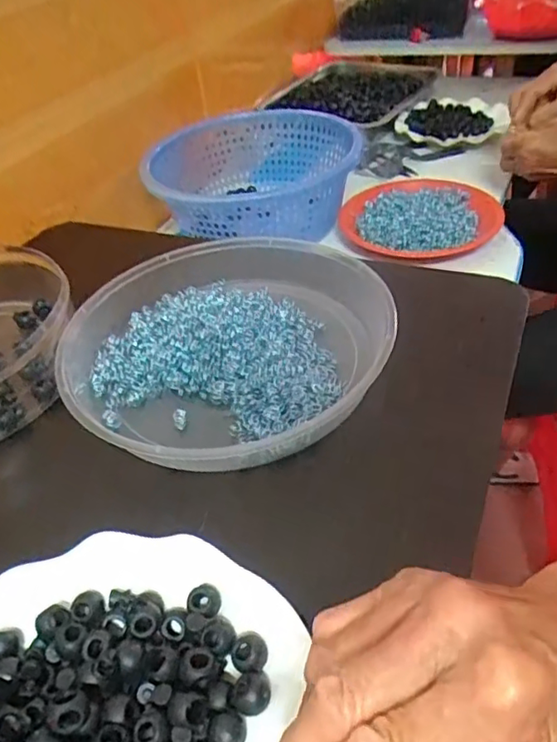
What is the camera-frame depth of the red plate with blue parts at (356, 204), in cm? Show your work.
Opposite edges: (338, 214), (504, 224)
True size across the view ≈ 20.7 cm
Apparent size = √((504 − 338)² + (224 − 214)²) = 166 px
Focal length ≈ 580 px
Depth = focal length × true size / apparent size = 580 × 20.7 / 166 = 72.3 cm
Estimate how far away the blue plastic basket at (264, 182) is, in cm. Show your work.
Opposite edges: (140, 165), (355, 168)
True size across the view ≈ 28.3 cm
Apparent size = √((355 − 140)² + (168 − 165)²) = 215 px
Depth = focal length × true size / apparent size = 580 × 28.3 / 215 = 76.3 cm
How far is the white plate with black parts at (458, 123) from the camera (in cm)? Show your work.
Opposite edges: (394, 122), (509, 122)
True size across the view ≈ 19.3 cm
Apparent size = 509 − 394 = 115 px
Depth = focal length × true size / apparent size = 580 × 19.3 / 115 = 97.3 cm
